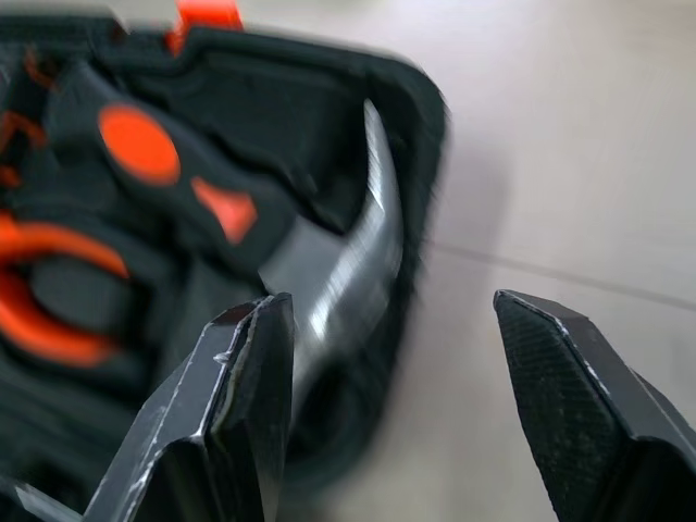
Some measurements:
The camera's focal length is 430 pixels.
how far away is the point at (x=207, y=300) from the camera in this shot
Round it. Tell me briefly. Around 15 centimeters.
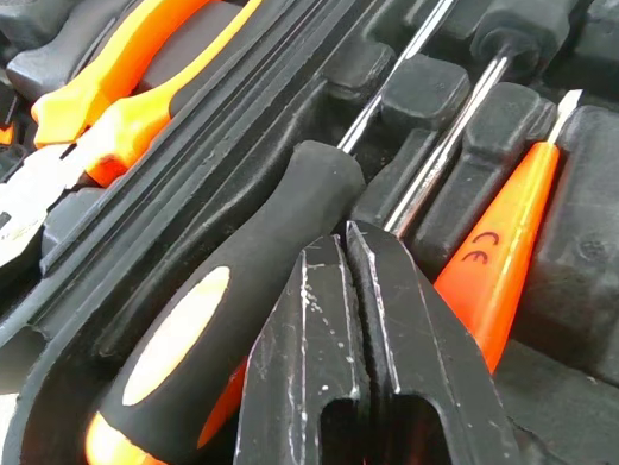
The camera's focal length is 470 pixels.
how far away is the point at (x=21, y=255) from the camera in this shot
Round it. Tell me briefly. Around 11 centimeters.
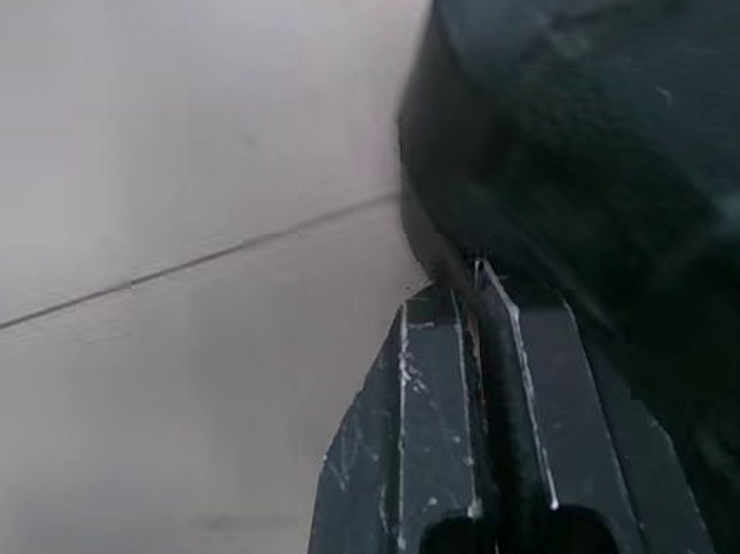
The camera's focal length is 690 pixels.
how far away is the point at (x=63, y=193) from the camera in this shot
Round it. Tell me briefly. Around 13 centimeters.
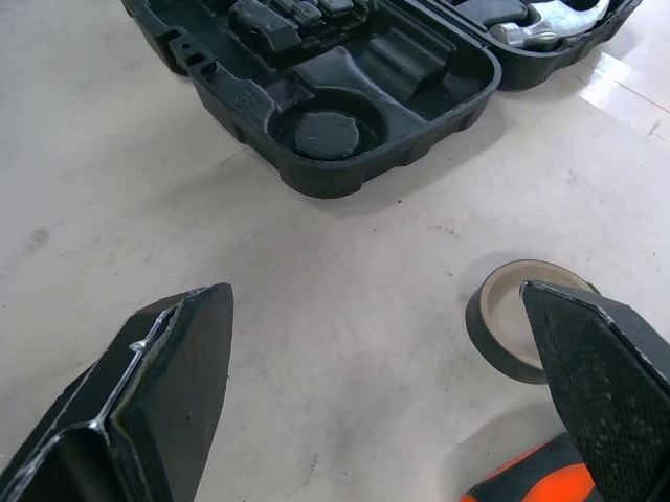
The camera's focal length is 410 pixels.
how far away is the point at (x=220, y=409) from the camera in this shot
Round it. Tell me briefly. Around 9 centimeters.
